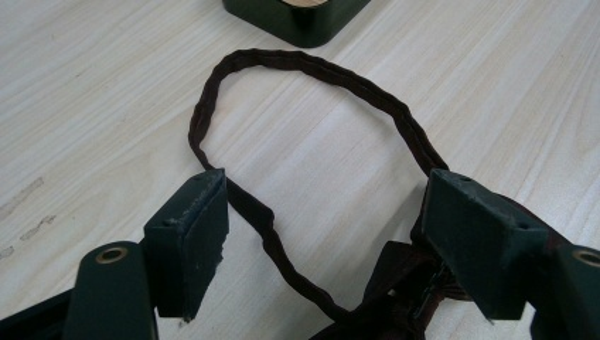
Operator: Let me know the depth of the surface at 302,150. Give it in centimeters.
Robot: 16.9 centimetres.
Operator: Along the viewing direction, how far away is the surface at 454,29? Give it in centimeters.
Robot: 20.3 centimetres.
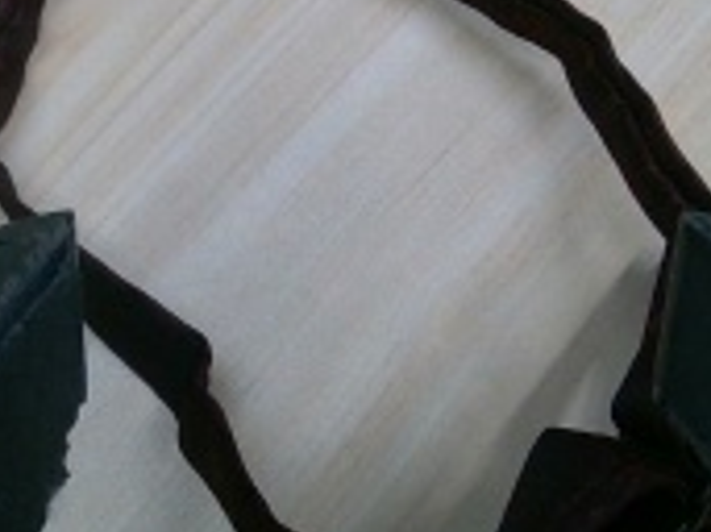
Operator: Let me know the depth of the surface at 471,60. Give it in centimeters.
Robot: 17.6 centimetres.
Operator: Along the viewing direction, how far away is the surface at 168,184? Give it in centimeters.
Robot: 16.6 centimetres.
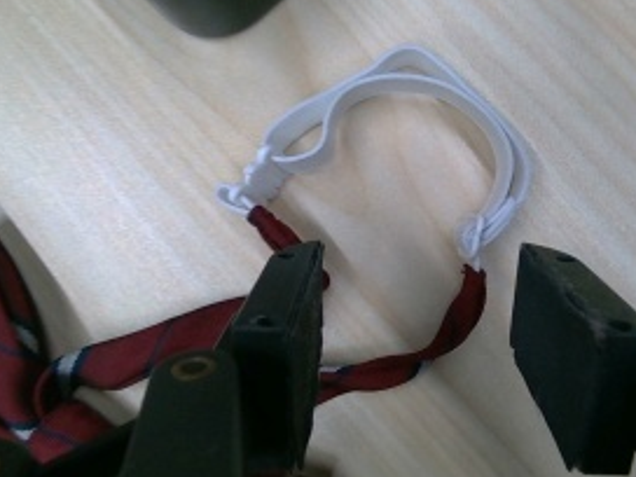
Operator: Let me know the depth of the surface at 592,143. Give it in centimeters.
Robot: 13.2 centimetres.
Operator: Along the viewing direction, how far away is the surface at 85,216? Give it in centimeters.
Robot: 15.2 centimetres.
